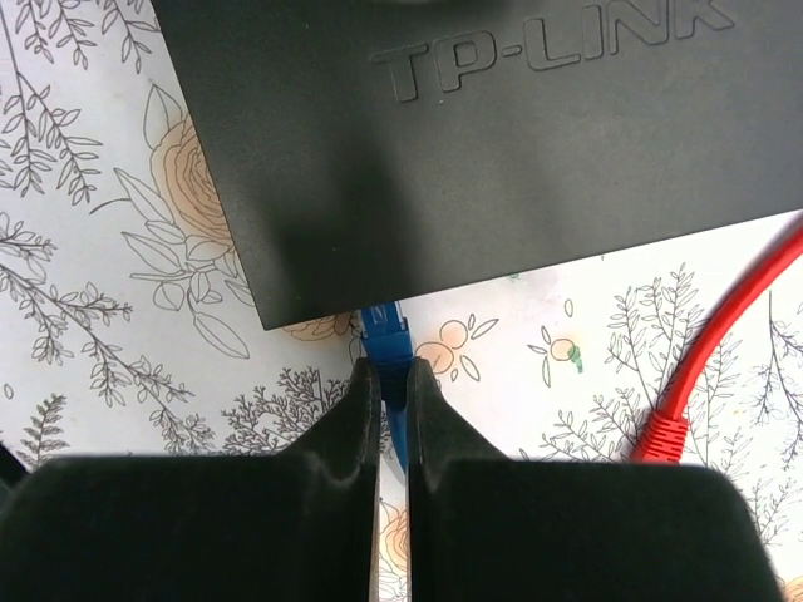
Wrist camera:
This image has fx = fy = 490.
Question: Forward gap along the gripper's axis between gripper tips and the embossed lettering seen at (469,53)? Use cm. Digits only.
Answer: 2.6

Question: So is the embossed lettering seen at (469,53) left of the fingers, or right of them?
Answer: right

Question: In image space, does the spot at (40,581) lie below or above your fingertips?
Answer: below

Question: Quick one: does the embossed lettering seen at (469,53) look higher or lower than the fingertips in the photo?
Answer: higher

